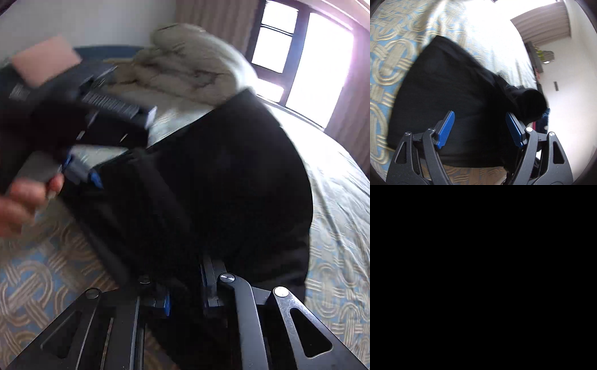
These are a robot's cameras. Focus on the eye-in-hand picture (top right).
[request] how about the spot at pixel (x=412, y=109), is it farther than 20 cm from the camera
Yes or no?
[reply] no
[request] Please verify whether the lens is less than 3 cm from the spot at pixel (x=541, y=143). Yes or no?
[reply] no
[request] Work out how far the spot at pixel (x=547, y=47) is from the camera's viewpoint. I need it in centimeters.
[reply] Its depth is about 189.3 cm.
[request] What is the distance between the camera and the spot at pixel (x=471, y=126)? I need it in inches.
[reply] Maybe 6.6 in.
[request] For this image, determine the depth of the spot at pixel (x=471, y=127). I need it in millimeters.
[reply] I'd estimate 165 mm.
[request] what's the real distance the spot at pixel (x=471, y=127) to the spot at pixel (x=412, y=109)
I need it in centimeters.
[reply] About 11.6 cm.
